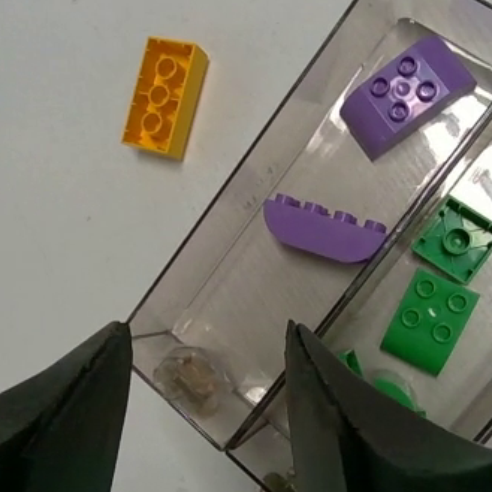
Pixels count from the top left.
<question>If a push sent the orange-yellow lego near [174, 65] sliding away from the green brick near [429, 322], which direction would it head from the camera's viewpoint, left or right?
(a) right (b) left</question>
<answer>(b) left</answer>
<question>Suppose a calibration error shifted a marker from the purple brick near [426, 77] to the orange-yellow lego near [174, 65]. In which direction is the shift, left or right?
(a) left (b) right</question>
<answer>(a) left</answer>
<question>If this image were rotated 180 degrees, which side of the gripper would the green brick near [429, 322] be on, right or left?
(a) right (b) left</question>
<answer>(b) left</answer>
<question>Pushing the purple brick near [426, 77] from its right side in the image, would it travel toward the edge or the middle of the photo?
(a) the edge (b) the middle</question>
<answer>(b) the middle</answer>
